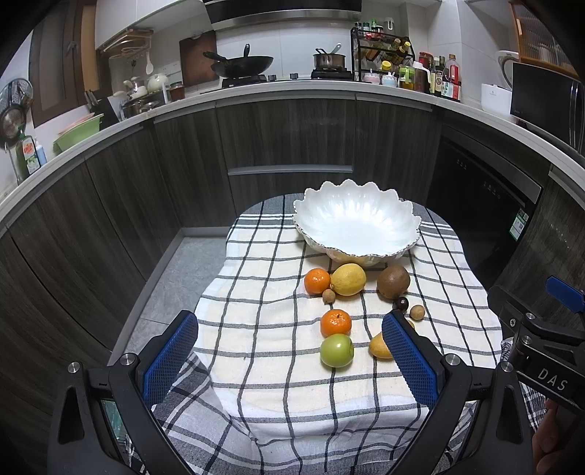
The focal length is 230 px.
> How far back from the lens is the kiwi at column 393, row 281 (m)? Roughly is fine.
around 0.35 m
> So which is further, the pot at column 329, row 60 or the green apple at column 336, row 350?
the pot
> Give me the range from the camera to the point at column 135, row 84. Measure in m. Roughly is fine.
around 0.96 m
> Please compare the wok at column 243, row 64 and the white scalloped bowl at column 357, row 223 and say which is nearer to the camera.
the white scalloped bowl
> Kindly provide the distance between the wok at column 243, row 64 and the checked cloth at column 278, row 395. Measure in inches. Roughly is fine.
around 48 in
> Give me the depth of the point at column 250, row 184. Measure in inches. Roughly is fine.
around 41 in
